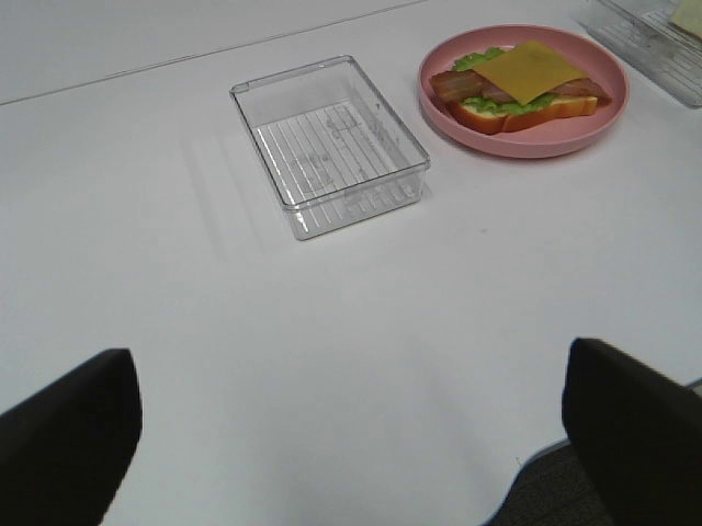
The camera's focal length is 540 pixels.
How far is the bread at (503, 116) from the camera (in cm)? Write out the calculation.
Actual span: about 13.9 cm
Edge pixels: (455, 119), (593, 111)
Apparent span = sqrt((593 - 455)^2 + (119 - 111)^2) = 138 px
Depth = focal length * actual span / apparent span = 540 * 13.9 / 138 = 54.4 cm
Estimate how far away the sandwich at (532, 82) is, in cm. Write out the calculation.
Actual span: about 14.6 cm
Edge pixels: (442, 102), (583, 71)
Apparent span = sqrt((583 - 442)^2 + (102 - 71)^2) = 144 px
Depth = focal length * actual span / apparent span = 540 * 14.6 / 144 = 54.8 cm
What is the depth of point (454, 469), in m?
0.34
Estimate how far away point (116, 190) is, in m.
0.53
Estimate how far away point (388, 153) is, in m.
0.54
